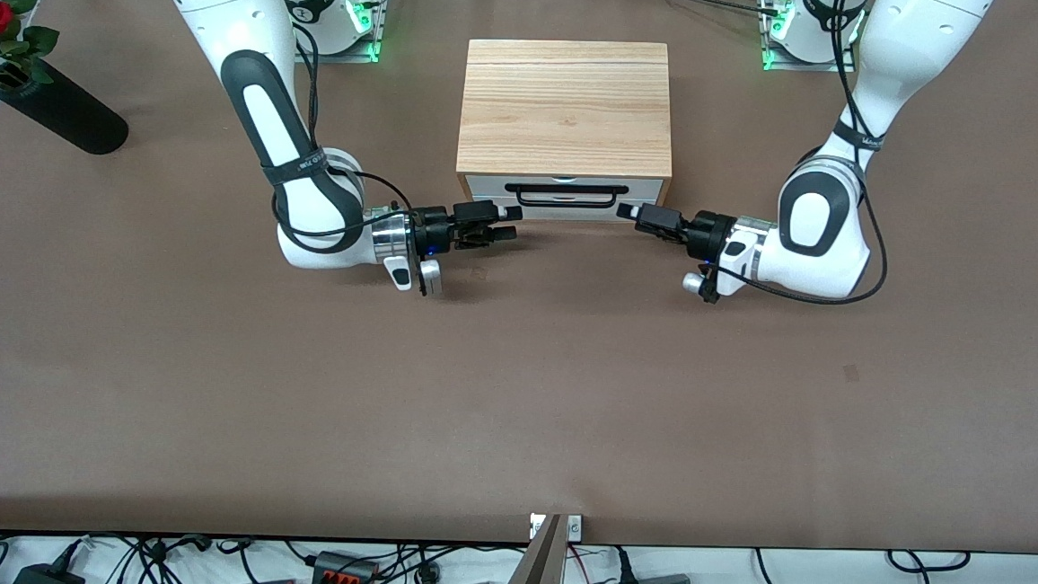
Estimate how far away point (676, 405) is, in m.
1.031
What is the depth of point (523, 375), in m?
1.049
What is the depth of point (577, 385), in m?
1.042
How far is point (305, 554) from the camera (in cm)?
95.8
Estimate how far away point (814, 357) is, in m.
1.056
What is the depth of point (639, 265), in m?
1.115
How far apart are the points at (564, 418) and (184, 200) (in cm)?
86.1
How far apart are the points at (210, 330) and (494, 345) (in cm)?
52.4
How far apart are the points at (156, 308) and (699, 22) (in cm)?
123.7
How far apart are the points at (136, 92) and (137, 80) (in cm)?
3.2
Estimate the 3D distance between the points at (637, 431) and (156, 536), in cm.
81.9
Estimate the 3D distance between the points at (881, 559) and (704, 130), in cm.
82.7
